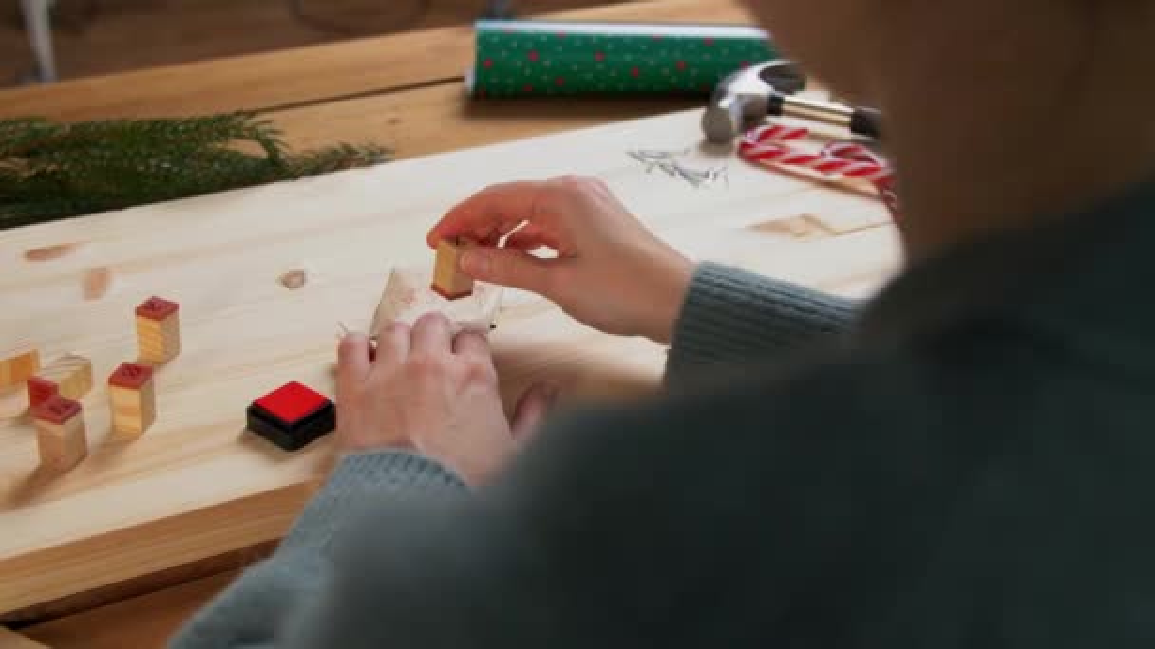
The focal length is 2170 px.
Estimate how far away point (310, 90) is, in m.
2.44
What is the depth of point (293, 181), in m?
2.18
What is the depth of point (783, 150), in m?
2.27
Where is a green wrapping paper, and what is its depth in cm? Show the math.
Pixel: (608, 55)
Endpoints: (475, 63), (776, 52)
Span in pixels = √((776 - 475)² + (63 - 52)²) = 301 px
Actual span ≈ 33.6 cm
Depth = focal length × actual span / span in pixels = 2170 × 33.6 / 301 = 242.2 cm
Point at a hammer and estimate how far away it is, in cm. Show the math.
Pixel: (776, 101)
Endpoints: (711, 97), (880, 114)
Span in pixels = √((880 - 711)² + (114 - 97)²) = 170 px
Actual span ≈ 18.2 cm
Depth = focal length × actual span / span in pixels = 2170 × 18.2 / 170 = 232.3 cm
